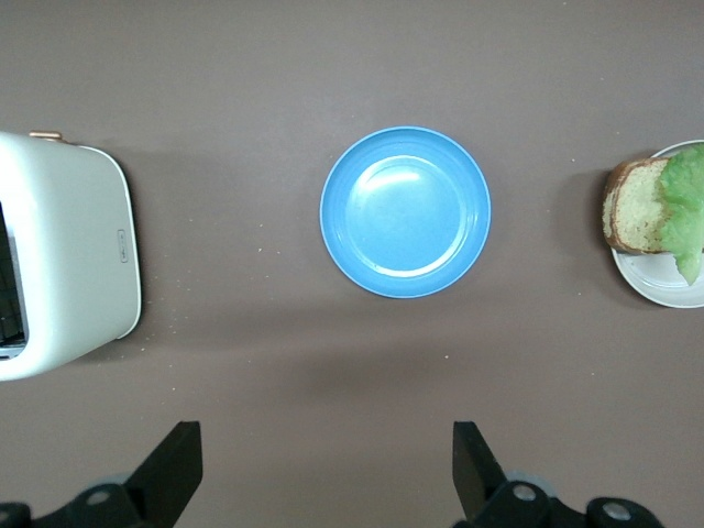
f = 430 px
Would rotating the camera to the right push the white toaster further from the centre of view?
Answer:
yes
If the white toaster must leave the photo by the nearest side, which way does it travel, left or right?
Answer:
left
